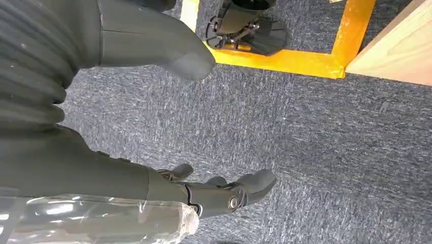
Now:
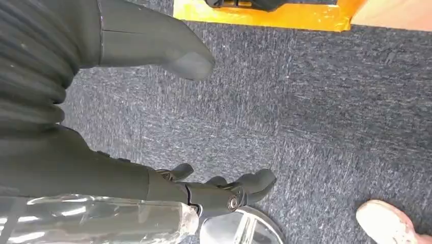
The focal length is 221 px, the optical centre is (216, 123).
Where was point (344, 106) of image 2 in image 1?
[340, 150]
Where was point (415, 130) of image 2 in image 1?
[413, 180]
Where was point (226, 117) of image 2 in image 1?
[223, 154]
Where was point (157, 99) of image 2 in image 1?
[155, 131]
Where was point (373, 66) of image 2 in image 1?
[368, 114]
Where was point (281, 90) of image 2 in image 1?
[278, 131]
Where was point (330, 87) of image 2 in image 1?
[326, 131]
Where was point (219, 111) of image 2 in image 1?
[216, 148]
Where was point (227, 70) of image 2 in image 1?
[225, 108]
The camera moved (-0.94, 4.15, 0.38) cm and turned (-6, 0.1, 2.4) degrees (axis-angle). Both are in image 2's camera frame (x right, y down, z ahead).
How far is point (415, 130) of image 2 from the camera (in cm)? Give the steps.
Match in image 1: (413, 180)
Lens distortion: small
Without the rotation = (413, 180) rotated by (6, -0.1, -2.4) degrees = (410, 148)
Disparity in y = 148 - 130 = 18 px
Pixels from centre = 148 - 123 = 25 px
Depth = (focal length * move down - pixels from centre * move ahead) / disparity = (221 * 4.15 - 25 * 0.38) / 18 = (917.15 - 9.5) / 18 = 907.65 / 18 = 50.4 cm
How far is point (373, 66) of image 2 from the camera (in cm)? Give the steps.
Match in image 1: (368, 114)
Lens distortion: small
Without the rotation = (368, 114) rotated by (6, -0.1, -2.4) degrees = (368, 84)
Disparity in y = 84 - 66 = 18 px
Pixels from centre = 84 - 123 = -39 px
Depth = (focal length * move down - pixels from centre * move ahead) / disparity = (221 * 4.15 - (-39) * 0.38) / 18 = (917.15 - (-14.82)) / 18 = 931.97 / 18 = 51.8 cm
